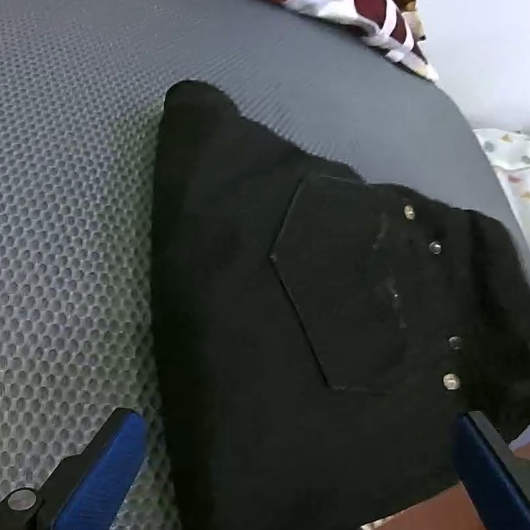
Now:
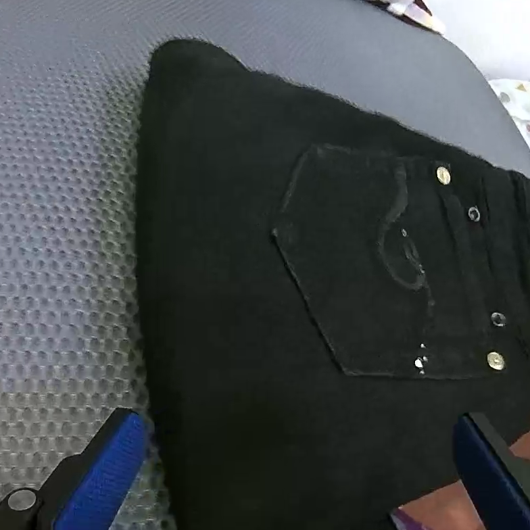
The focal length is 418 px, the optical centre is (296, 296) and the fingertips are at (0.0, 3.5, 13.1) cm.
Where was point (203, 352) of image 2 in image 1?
[202, 363]
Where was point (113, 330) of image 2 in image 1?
[117, 337]
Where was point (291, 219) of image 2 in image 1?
[288, 243]
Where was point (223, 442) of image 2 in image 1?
[216, 448]
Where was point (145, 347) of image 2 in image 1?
[145, 353]
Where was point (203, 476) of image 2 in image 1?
[198, 478]
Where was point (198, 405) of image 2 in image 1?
[194, 410]
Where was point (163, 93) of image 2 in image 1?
[176, 128]
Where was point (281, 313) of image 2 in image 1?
[277, 329]
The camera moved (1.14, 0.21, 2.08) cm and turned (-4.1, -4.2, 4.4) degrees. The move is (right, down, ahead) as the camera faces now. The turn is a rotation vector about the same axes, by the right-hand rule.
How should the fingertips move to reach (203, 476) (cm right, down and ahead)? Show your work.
In image 1: (198, 478)
Lens distortion: significant, but it mostly cancels in the depth
Corrected for the turn = (198, 478) rotated by (4.1, 4.2, -4.4) degrees = (245, 447)
Shift in x = 245 - 203 = 42 px
Pixels from centre = 245 - 296 = -51 px
Depth = (focal length * move right - pixels from centre * move ahead) / shift = (418 * 1.14 - (-51) * 2.08) / 42 = (476.52 - (-106.08)) / 42 = 582.6 / 42 = 13.9 cm
Right of the camera: about -3.4 cm
Down from the camera: about 6.5 cm
Offset = (right, down, depth) - fingertips = (-3.4, 6.5, 13.9) - (0.0, 3.5, 13.1) = (-3.4, 3.0, 0.8) cm
Would closing now pinch that exact spot? no
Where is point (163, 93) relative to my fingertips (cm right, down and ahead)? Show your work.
In image 1: (176, 128)
Lens distortion: too large to triangulate
Estimated depth: about 18.2 cm
Right of the camera: about -6.6 cm
Down from the camera: about -10.0 cm
Offset = (right, down, depth) - fingertips = (-6.6, -10.0, 18.2) - (0.0, 3.5, 13.1) = (-6.6, -13.5, 5.1) cm
Would closing now pinch that exact spot? no
